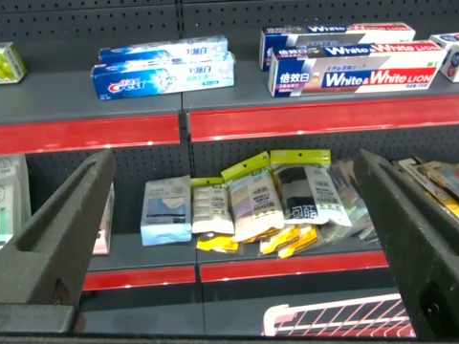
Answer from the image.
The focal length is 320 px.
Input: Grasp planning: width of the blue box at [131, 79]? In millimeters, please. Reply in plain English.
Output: To grasp the blue box at [131, 79], the gripper must open about 44 mm.
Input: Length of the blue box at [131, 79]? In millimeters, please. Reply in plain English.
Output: Based on the photo, the length of the blue box at [131, 79] is estimated at 195 mm.
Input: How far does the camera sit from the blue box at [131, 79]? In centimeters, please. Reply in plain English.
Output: Along the camera's viewing axis, the blue box at [131, 79] is 43.7 cm out.
